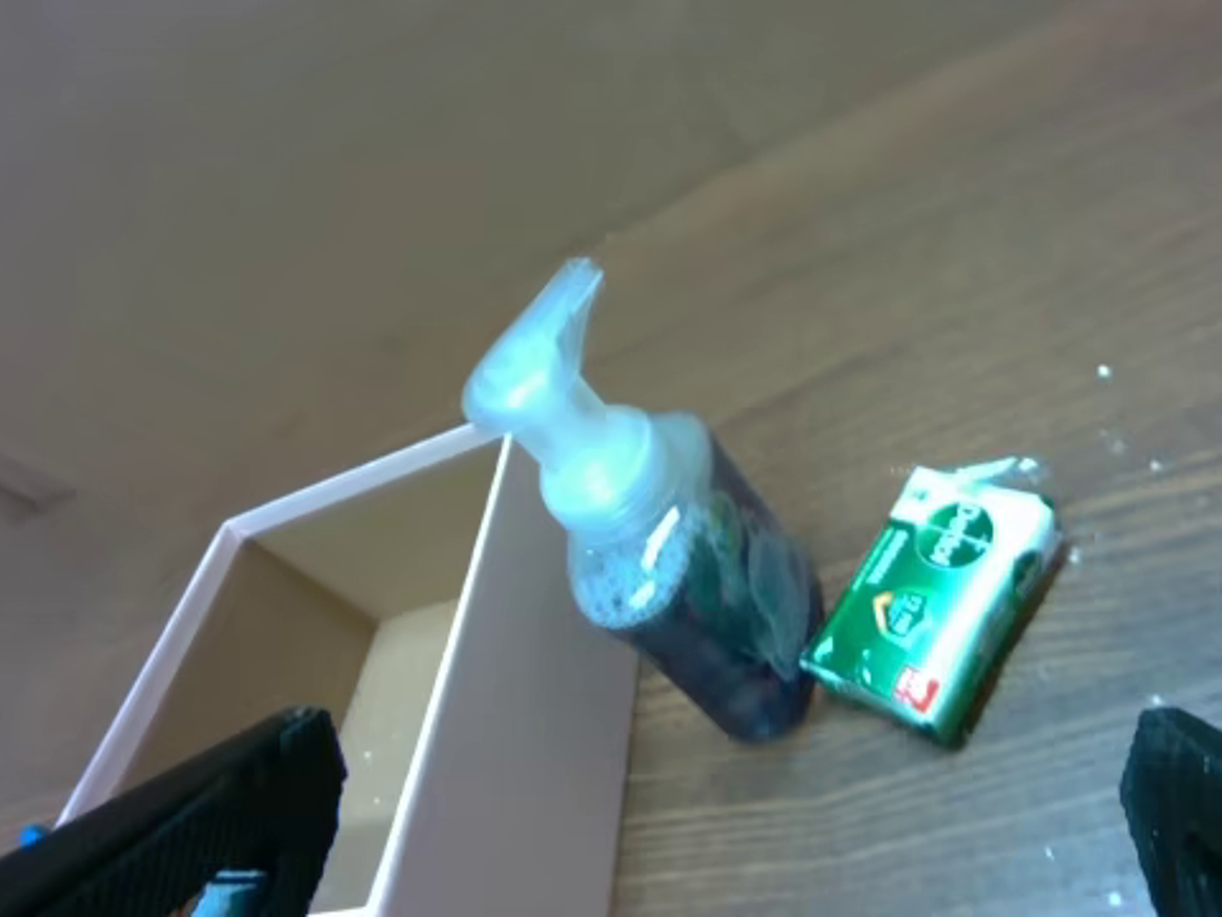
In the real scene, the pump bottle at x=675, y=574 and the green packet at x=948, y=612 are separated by 9.2 cm, point to point.
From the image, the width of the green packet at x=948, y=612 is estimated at 5.6 cm.
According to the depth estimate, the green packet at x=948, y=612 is 26.8 cm from the camera.
